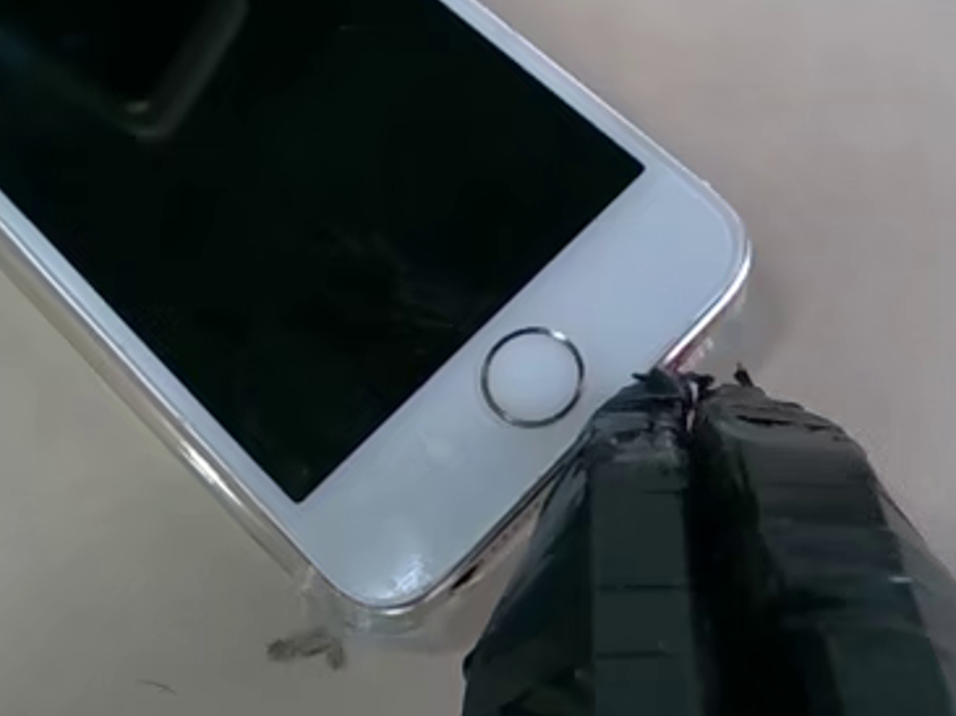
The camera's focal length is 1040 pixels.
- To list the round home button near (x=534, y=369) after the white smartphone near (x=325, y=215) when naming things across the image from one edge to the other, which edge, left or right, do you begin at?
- left
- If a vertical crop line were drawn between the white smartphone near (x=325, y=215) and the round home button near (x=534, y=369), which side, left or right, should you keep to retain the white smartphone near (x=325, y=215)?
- left
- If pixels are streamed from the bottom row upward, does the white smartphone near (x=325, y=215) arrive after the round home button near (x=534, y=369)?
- yes
